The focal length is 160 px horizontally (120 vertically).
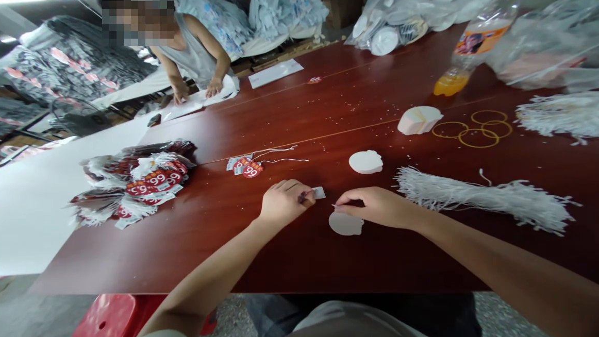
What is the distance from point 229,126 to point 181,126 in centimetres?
41.8

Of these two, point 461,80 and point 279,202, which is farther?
point 461,80

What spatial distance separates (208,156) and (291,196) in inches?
19.44

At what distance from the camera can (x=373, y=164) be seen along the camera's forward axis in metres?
0.381

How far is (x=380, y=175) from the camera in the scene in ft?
1.263

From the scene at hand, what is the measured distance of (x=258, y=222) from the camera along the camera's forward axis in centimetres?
31.5

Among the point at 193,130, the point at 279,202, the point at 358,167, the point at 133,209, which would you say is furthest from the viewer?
the point at 193,130

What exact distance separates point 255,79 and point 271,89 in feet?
0.842

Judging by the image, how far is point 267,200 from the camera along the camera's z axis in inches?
13.33

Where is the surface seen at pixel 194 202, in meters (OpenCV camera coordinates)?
(-0.343, 0.145, 0.514)

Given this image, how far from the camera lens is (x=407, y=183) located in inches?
13.85

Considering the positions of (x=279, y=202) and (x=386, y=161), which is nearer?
(x=279, y=202)

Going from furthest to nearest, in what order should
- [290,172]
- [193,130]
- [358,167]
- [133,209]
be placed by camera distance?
[193,130] → [133,209] → [290,172] → [358,167]

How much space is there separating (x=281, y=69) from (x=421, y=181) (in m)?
1.006

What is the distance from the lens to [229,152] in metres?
0.603

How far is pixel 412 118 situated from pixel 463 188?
22.0 cm

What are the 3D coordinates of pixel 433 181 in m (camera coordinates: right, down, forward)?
(0.268, 0.034, 0.336)

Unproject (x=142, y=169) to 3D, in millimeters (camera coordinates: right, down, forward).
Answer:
(-554, 3, 550)

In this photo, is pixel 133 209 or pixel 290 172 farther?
pixel 133 209

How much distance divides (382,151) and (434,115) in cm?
14.3

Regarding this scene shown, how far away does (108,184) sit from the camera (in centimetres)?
56.5

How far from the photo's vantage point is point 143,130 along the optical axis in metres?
1.076

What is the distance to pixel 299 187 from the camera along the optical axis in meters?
0.342
